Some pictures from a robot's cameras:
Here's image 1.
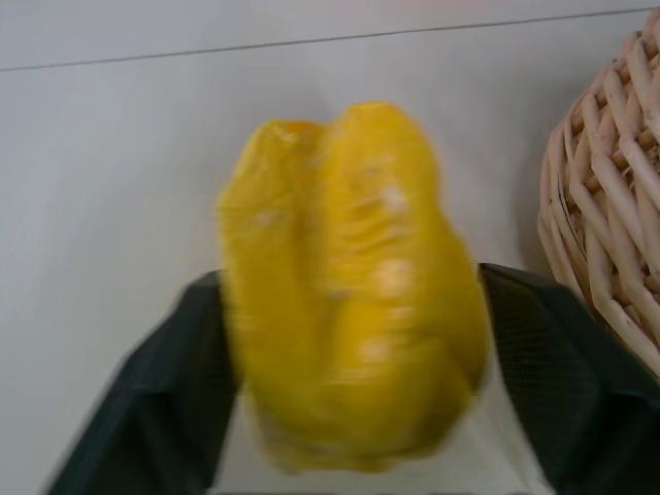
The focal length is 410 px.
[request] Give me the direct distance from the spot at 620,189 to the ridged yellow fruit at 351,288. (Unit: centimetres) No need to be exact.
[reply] 7 cm
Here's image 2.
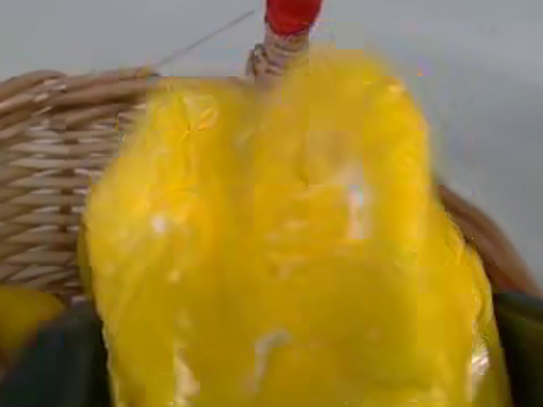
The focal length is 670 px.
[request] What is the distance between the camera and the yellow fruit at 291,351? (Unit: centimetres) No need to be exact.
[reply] 7 cm
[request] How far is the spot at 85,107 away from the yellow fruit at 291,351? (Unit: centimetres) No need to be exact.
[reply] 16 cm
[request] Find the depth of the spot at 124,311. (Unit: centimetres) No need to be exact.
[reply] 8 cm
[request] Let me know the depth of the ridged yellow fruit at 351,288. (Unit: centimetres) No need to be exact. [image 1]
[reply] 7 cm
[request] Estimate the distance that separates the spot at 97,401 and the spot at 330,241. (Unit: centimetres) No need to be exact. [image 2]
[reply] 3 cm
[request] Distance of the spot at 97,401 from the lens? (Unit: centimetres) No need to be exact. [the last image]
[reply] 7 cm
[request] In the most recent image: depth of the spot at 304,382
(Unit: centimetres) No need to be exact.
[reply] 7 cm
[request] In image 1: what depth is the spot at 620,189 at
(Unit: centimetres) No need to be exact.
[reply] 9 cm
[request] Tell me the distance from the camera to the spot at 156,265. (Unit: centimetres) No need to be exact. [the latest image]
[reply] 8 cm
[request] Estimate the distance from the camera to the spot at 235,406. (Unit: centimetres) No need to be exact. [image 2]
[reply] 7 cm
